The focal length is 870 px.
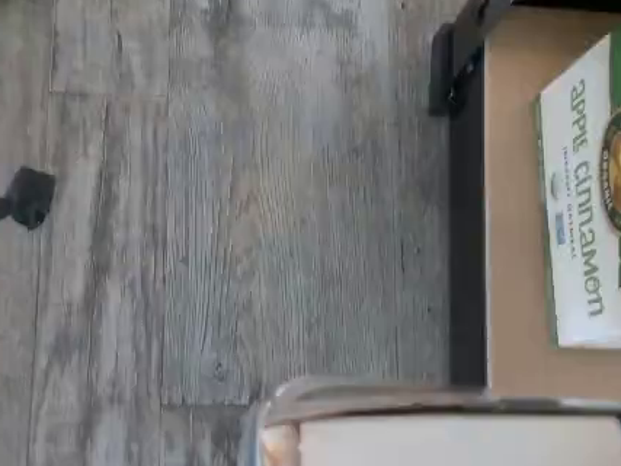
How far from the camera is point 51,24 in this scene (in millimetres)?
515

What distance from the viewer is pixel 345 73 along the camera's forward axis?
1.729ft

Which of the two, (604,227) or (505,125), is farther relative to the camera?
(505,125)

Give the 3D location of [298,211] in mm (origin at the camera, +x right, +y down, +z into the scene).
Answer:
(-7, -12, 505)

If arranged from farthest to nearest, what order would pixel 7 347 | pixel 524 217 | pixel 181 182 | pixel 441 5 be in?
pixel 441 5 > pixel 181 182 > pixel 7 347 > pixel 524 217

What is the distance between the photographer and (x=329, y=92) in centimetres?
52.3

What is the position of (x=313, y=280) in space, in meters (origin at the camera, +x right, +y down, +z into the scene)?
(0.002, 0.027, 0.497)

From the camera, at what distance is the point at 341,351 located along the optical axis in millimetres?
490

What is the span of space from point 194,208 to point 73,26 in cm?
13.0

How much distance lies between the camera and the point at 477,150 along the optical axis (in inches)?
17.96

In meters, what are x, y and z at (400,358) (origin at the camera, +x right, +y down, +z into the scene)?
(0.051, 0.071, 0.493)

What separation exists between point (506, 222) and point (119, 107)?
229 millimetres

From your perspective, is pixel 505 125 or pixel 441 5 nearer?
pixel 505 125

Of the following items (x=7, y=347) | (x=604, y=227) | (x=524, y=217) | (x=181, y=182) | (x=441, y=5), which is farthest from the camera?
(x=441, y=5)

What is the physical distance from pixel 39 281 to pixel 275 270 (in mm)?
131

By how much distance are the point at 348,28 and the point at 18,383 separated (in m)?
0.280

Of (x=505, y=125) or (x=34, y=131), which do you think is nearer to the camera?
(x=505, y=125)

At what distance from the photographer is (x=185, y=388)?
18.72 inches

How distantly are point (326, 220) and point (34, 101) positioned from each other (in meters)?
0.182

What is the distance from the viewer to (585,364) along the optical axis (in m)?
0.422

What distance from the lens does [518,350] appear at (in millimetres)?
421

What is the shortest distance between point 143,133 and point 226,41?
7.4 cm

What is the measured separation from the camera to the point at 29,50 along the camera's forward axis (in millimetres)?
510
